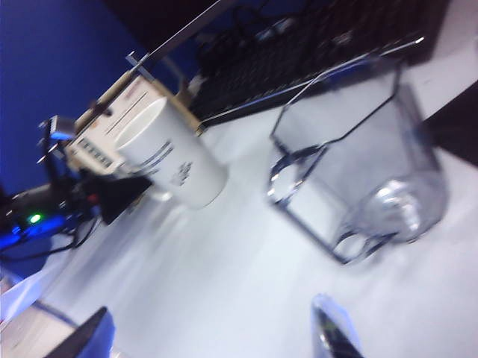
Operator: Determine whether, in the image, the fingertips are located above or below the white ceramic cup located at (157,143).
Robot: below
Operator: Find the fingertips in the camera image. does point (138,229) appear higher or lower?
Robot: higher
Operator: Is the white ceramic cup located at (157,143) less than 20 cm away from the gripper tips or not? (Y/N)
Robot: N
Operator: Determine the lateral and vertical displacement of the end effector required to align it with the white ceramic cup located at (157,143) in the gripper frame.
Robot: 8.8 cm left; 7.6 cm down
